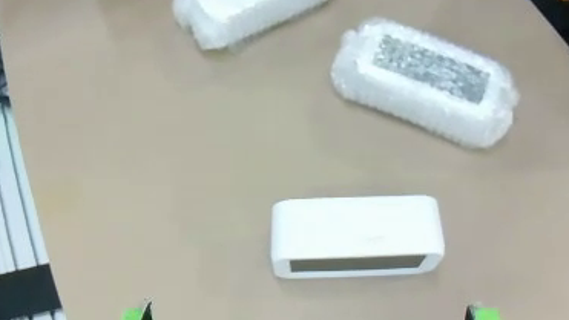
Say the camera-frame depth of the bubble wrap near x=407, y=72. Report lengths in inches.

Around 19.8 in.

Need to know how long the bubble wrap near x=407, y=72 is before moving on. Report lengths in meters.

Around 0.175 m.

